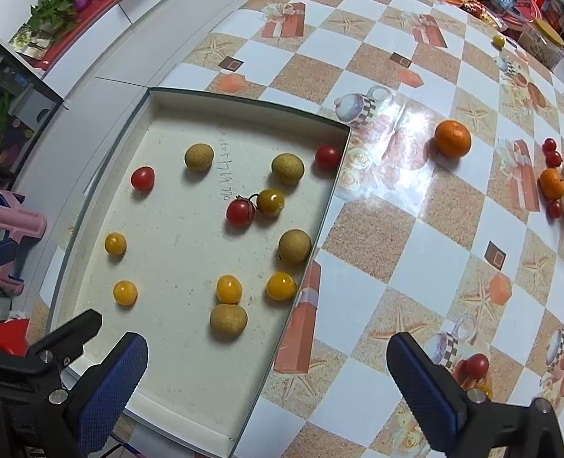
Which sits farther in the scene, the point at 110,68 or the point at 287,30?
the point at 110,68

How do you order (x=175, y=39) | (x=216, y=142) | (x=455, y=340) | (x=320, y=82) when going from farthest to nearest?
(x=175, y=39) → (x=320, y=82) → (x=216, y=142) → (x=455, y=340)

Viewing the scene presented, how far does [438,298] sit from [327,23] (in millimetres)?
359

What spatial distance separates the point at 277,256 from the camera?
23.2 centimetres

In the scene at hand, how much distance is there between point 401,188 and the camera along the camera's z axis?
24.4 centimetres

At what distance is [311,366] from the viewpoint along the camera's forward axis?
0.692ft

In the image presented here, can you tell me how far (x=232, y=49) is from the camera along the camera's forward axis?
301 mm

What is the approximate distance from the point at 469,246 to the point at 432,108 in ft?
0.51

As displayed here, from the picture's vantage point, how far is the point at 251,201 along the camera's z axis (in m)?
0.24

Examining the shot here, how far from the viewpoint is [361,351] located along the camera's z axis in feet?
0.69

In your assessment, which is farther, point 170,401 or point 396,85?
point 396,85

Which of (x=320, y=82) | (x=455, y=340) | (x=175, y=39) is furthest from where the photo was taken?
(x=175, y=39)

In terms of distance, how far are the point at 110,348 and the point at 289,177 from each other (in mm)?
230

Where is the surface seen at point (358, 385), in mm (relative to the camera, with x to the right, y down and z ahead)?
(65, 127, 203)

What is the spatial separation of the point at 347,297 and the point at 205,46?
339mm

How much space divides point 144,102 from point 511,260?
40.7cm

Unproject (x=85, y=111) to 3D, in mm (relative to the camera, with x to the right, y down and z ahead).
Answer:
(-921, -593, 1045)

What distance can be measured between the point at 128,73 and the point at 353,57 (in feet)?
4.13

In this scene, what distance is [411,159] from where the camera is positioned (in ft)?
0.82

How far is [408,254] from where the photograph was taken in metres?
0.23

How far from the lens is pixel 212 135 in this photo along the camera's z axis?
0.26 meters

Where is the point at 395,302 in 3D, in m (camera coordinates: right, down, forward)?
(0.095, 0.060, 0.219)

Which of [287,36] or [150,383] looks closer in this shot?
[150,383]
